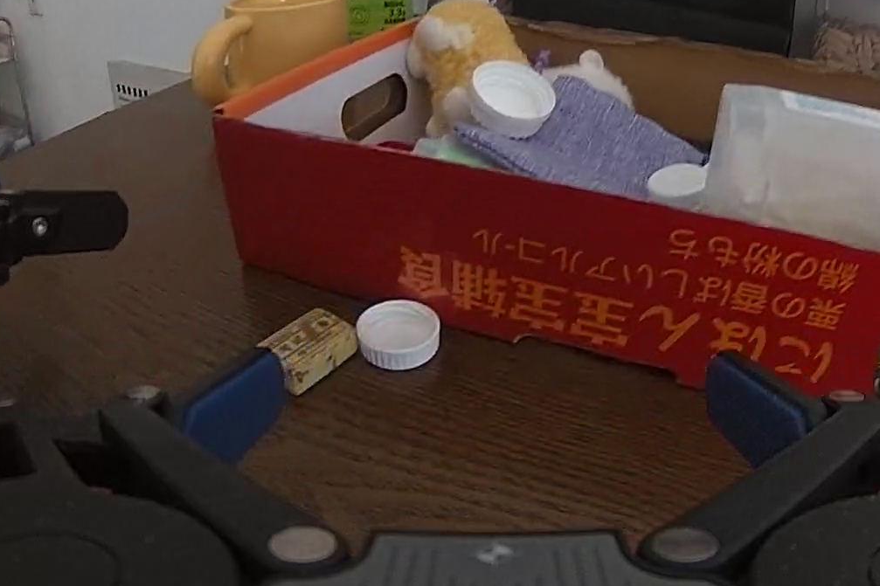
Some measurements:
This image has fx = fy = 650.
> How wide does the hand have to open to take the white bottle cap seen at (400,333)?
Maybe 2.9 cm.
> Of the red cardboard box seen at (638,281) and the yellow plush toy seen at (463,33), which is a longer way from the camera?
The yellow plush toy is the more distant one.
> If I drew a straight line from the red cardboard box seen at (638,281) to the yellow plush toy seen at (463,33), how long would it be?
19.3 cm
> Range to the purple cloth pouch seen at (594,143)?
It's about 32.3 cm away.
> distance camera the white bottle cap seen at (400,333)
Looks like 22.7 cm.
